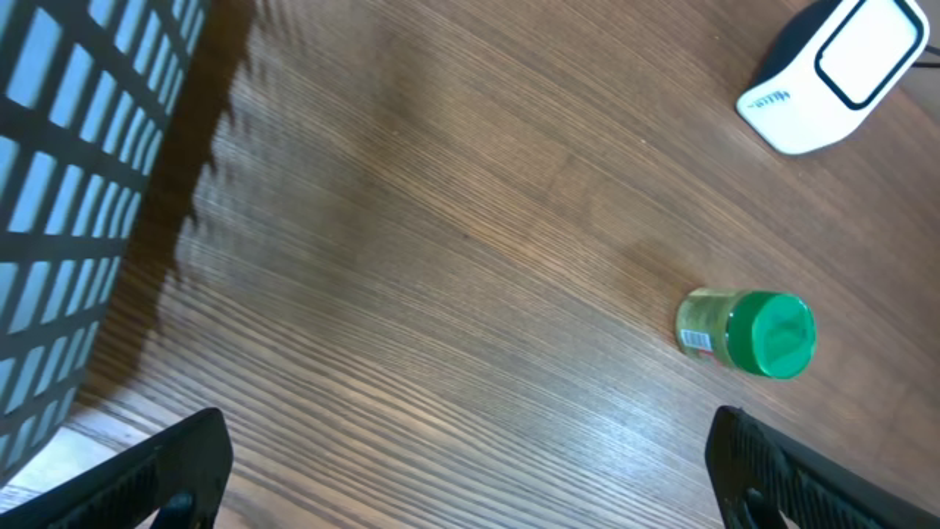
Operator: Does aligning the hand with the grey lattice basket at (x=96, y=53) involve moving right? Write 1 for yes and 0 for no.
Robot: 0
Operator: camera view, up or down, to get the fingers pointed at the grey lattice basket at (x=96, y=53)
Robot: Shift up.
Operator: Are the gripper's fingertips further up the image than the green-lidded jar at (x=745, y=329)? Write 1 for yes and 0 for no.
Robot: 0.
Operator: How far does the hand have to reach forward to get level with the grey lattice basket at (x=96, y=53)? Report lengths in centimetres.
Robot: About 10.7 centimeters along the axis.
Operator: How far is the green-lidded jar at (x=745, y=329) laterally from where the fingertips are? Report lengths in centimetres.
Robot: 20.3 centimeters right.
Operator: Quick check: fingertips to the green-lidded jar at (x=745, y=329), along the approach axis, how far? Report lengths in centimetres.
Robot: About 22.4 centimeters along the axis.
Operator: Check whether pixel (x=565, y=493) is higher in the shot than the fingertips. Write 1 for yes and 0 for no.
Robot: 0.
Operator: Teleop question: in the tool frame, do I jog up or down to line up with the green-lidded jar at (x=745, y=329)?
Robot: The gripper should go down.
